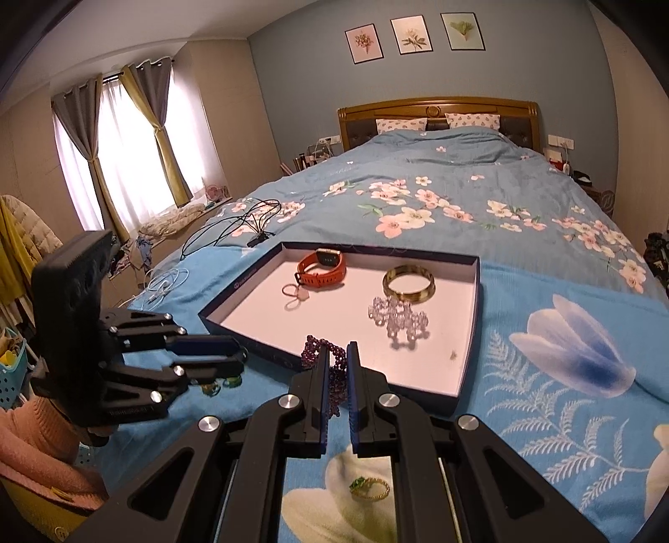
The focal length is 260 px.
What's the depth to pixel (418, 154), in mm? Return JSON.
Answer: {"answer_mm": 1232}
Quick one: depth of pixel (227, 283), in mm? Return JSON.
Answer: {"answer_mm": 392}
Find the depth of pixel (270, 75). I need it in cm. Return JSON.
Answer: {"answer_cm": 205.4}
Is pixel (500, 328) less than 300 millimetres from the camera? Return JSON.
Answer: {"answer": true}
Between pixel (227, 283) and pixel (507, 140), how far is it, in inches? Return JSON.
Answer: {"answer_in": 76.5}
